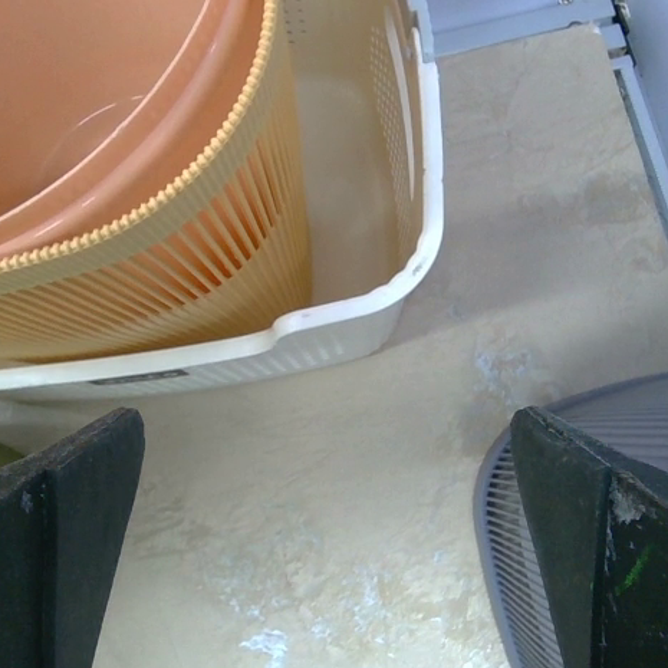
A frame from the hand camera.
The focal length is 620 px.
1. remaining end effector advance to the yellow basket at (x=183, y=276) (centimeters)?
about 8 cm
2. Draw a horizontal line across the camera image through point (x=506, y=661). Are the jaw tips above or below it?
above
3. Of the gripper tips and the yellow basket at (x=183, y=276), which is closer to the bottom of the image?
the gripper tips
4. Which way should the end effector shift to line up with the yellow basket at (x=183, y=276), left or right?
left
